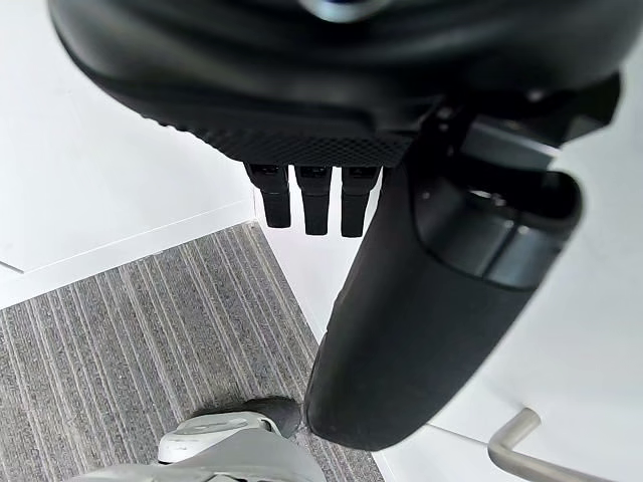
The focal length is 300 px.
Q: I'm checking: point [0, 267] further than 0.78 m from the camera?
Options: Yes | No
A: No
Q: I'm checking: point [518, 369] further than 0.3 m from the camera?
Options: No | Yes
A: No
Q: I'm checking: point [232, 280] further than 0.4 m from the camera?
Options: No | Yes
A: Yes
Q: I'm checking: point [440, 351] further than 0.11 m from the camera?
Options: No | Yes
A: No
